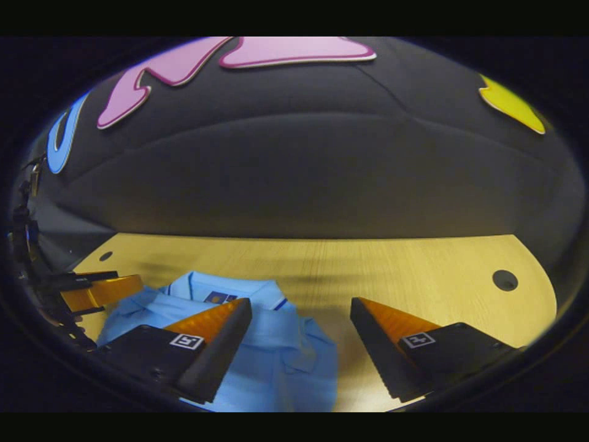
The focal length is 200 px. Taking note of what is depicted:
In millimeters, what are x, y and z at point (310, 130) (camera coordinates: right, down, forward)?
(16, -111, 190)

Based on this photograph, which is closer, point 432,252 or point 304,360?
point 304,360

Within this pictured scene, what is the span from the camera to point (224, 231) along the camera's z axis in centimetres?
35.3

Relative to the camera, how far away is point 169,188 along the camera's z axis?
10.71 inches

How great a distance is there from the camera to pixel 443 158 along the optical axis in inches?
7.17

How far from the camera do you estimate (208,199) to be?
284 mm

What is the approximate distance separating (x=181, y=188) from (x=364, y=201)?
0.909 feet

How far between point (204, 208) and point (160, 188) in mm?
92

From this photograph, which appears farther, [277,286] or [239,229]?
[239,229]

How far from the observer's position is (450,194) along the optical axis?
21.6 cm

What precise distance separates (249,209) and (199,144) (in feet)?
0.44

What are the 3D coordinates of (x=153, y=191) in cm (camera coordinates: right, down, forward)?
(-25.5, -6.1, 28.2)

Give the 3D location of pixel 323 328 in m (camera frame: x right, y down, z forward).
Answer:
(0.032, 0.137, 0.187)

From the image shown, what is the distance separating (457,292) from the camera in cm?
18.6

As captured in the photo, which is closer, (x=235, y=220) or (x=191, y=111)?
(x=191, y=111)

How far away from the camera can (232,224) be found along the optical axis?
330mm

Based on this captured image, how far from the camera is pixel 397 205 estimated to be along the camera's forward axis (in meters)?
0.25

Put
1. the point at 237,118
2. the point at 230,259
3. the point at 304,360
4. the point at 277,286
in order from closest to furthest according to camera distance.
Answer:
the point at 304,360, the point at 237,118, the point at 277,286, the point at 230,259

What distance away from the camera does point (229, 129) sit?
0.20 m

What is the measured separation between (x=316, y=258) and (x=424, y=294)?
0.17 metres

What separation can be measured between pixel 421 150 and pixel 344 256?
0.20 meters

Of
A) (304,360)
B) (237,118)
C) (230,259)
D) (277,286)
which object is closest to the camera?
(304,360)

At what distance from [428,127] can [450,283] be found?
0.24 meters
